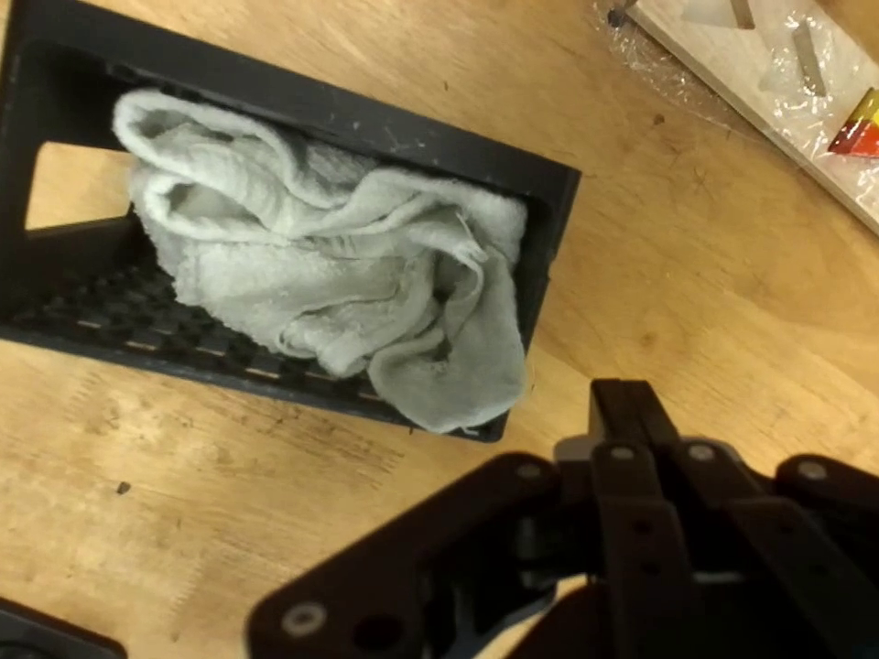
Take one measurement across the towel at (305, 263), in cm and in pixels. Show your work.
Real span: about 12.2 cm
Edge pixels: (135, 212), (518, 327)
Apparent span = sqrt((518 - 135)^2 + (327 - 212)^2) = 400 px
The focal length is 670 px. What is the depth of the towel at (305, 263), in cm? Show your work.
Depth = focal length * real span / apparent span = 670 * 12.2 / 400 = 20.4 cm
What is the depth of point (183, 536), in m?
0.307
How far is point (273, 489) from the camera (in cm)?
31.2
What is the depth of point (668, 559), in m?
0.091
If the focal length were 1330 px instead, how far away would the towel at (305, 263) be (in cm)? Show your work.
Depth = focal length * real span / apparent span = 1330 * 12.2 / 400 = 40.6 cm
